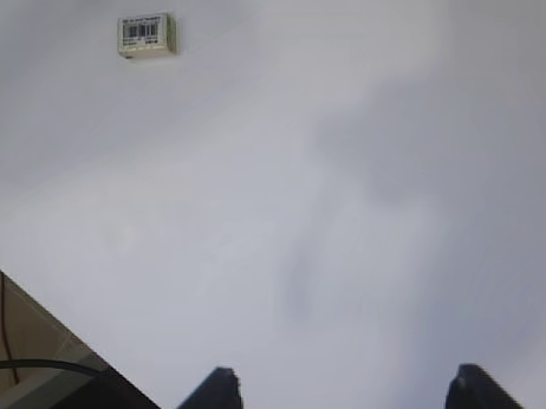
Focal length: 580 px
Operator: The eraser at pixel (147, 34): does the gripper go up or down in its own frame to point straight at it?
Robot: up
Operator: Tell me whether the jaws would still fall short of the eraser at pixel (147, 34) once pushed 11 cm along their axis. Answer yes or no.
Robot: Yes
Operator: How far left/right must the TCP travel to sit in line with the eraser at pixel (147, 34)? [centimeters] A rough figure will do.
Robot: left 11
